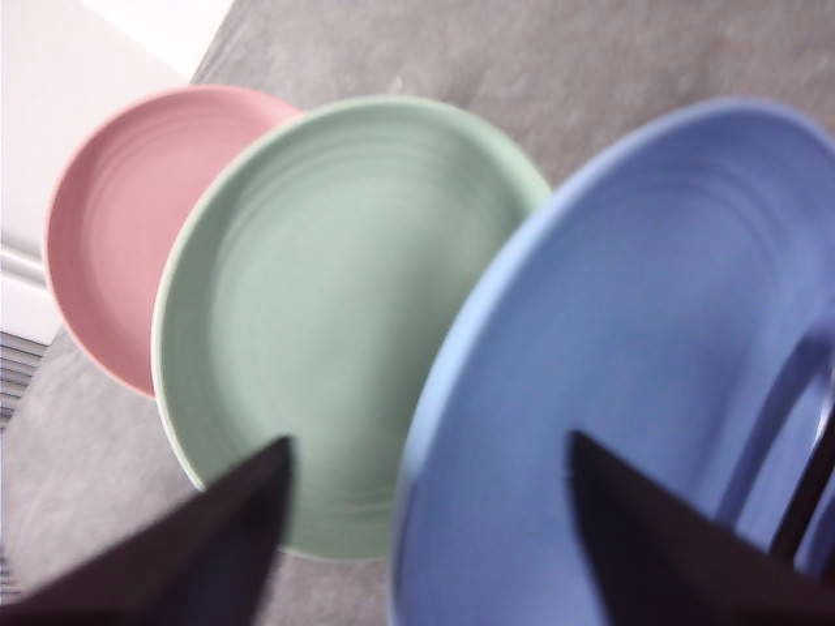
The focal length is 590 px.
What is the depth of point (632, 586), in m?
0.090
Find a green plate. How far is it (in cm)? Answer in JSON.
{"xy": [322, 268], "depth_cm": 24.4}
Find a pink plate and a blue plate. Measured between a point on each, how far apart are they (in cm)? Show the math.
Pink plate: pixel (132, 185), depth ≈ 35.0 cm
Blue plate: pixel (654, 316), depth ≈ 15.8 cm
Difference across the image ≈ 24.7 cm
Depth difference = 35.0 - 15.8 = 19.2 cm
Distance = √(difference across the image² + depth difference²) = √(24.7² + 19.2²) = 31.3 cm
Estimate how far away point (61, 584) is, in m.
0.072
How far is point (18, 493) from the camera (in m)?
0.669
